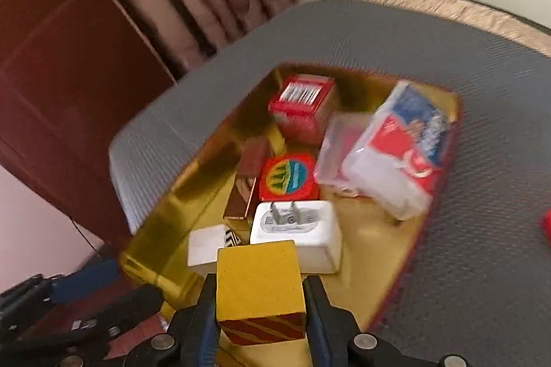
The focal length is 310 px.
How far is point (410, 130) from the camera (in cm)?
17.1
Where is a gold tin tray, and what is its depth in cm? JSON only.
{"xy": [378, 245], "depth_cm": 20.6}
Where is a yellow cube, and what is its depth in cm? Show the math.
Position in the image: (259, 290)
Endpoints: (216, 299), (301, 288)
Apparent span = √((301 - 216)² + (299 - 288)²) = 86 px
Real span ≈ 2.9 cm
Distance from the camera = focal length × real span / apparent span = 310 × 2.9 / 86 = 10.5 cm
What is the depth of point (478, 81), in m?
0.247
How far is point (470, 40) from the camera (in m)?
0.276
